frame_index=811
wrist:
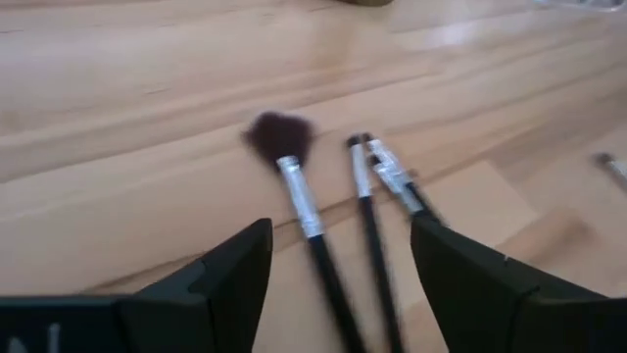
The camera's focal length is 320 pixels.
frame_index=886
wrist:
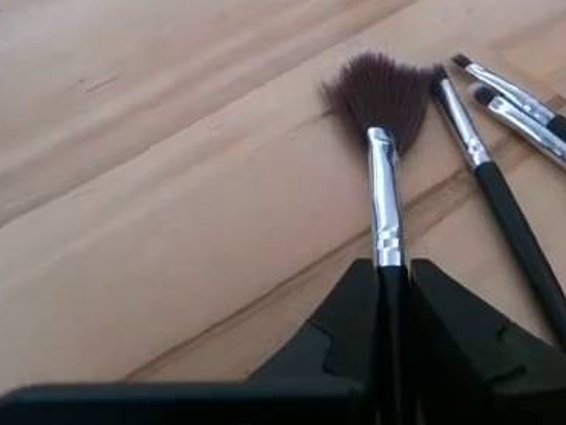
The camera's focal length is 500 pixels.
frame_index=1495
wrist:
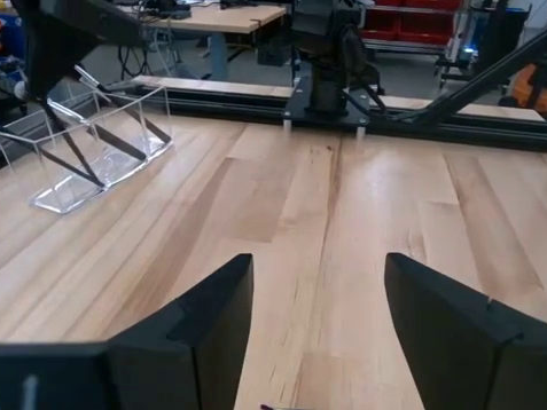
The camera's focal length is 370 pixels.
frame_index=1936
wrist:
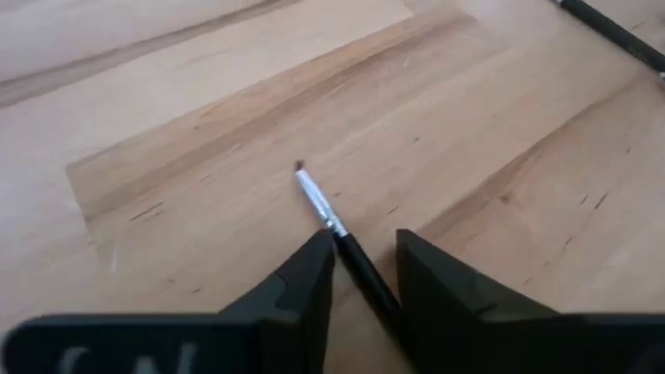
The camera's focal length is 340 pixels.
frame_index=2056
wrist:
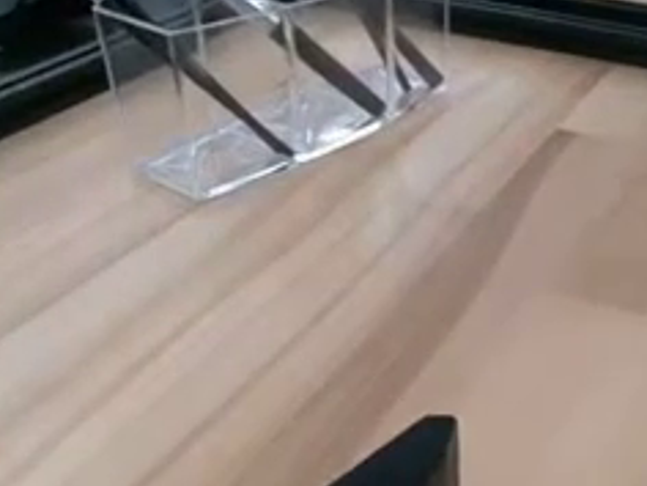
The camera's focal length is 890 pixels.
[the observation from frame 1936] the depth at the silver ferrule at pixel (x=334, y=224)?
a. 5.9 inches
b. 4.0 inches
b.
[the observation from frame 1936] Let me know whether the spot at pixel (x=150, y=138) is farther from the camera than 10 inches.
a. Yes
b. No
b.
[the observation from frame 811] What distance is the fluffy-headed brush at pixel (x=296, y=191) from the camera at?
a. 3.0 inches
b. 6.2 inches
b.
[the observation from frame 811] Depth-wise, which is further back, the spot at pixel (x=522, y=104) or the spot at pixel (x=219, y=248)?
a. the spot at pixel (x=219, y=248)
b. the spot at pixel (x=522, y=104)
b.
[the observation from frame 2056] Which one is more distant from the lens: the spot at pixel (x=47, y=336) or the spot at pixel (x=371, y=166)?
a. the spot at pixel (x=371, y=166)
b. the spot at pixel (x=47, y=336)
a.
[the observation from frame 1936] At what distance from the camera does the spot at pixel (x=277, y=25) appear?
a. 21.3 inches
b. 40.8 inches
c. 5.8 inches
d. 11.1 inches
c.
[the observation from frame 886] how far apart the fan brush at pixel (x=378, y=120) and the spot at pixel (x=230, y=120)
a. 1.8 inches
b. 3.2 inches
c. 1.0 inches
a.
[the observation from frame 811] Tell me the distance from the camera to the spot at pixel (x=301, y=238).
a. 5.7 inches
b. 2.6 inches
a.
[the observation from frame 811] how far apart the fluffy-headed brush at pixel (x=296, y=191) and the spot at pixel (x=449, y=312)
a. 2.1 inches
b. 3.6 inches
b.
